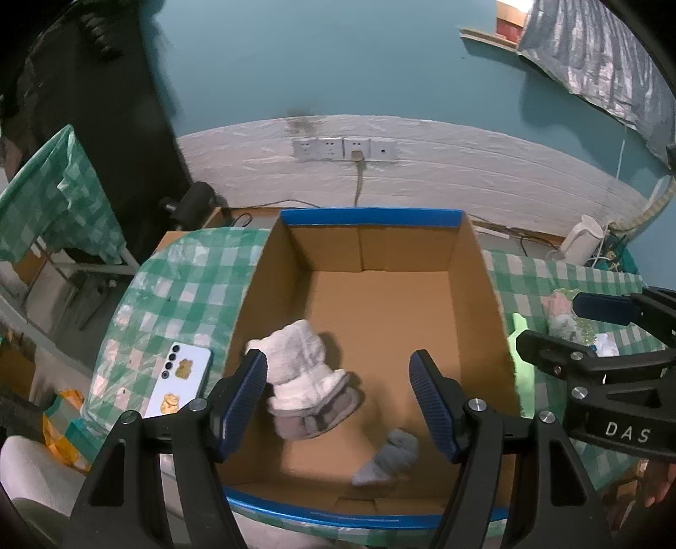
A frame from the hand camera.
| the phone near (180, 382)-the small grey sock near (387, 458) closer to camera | The small grey sock. |
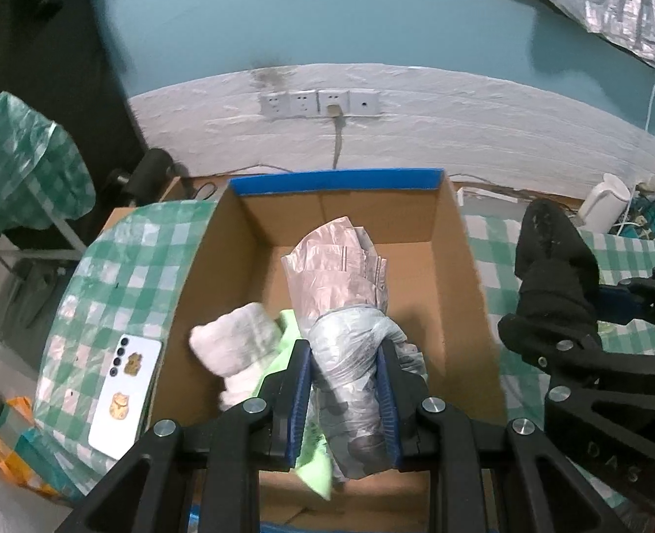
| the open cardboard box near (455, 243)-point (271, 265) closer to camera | The open cardboard box near (455, 243). |
